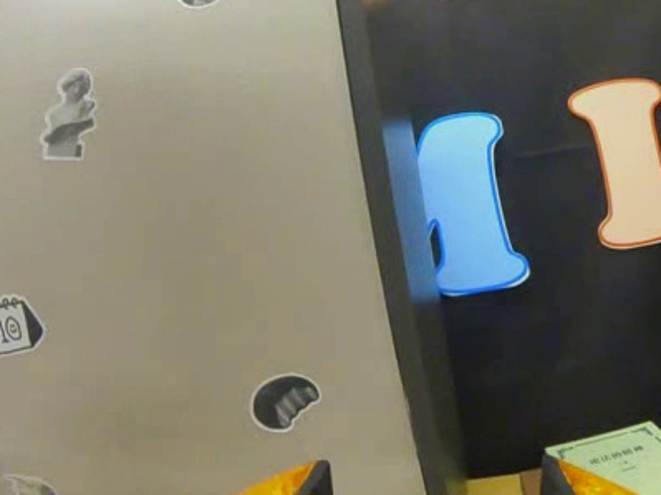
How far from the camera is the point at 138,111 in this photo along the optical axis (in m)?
0.268

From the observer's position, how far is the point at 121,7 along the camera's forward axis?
0.259 metres

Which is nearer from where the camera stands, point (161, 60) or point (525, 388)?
point (161, 60)

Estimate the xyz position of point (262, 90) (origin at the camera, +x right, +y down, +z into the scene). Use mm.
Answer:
(-38, -92, 265)

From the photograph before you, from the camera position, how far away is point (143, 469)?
30.2 centimetres

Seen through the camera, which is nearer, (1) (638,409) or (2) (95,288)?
(2) (95,288)

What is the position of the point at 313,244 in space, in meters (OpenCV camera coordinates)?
(-0.009, -0.002, 0.277)

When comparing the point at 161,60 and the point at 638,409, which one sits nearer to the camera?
the point at 161,60

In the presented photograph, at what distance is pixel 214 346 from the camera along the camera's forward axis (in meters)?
0.286

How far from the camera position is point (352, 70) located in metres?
0.263

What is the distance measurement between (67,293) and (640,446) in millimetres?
641

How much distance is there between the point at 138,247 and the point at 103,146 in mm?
66

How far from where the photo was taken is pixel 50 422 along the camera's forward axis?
30.1cm

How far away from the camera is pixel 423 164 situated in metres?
0.729

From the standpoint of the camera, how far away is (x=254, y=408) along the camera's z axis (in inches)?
11.46

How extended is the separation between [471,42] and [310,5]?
56.6cm

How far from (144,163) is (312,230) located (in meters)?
0.101

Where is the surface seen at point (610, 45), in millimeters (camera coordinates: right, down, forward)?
(431, -374, 702)

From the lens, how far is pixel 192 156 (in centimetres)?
27.0

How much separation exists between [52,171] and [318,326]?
184 millimetres

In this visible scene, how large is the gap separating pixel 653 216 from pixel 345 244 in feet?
2.103
